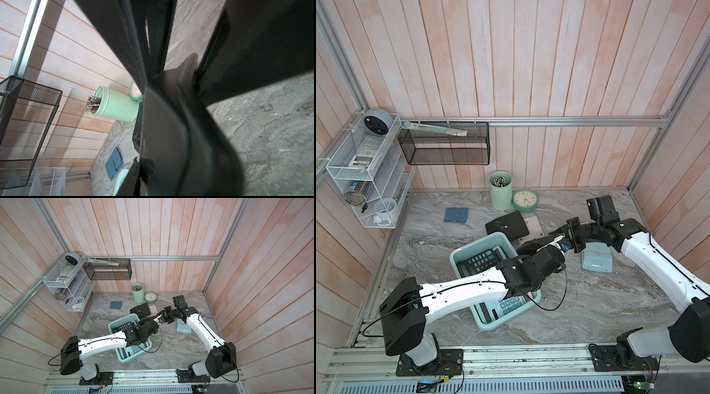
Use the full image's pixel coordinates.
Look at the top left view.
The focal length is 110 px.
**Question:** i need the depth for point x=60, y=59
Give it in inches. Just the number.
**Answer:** 16

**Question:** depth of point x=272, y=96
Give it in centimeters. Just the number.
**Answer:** 21

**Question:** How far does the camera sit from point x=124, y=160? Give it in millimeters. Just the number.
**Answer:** 448

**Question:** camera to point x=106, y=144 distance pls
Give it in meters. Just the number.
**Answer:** 0.58

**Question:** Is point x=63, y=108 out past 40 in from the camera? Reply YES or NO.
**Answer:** NO

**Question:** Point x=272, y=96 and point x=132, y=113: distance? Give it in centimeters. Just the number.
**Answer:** 40

